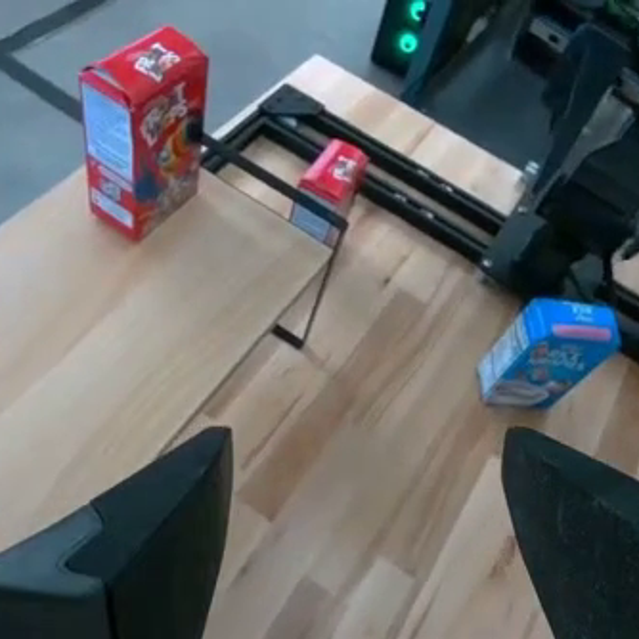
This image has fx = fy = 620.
**Question:** Should the operator aim the camera further left or right to frame the red box at 144,85 in the middle? Format: JSON
**Answer:** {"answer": "left"}

**Question:** For a person standing where the camera is and facing the same way, which hand, right or left, is farther from the red box at 144,85? Format: JSON
**Answer:** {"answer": "right"}

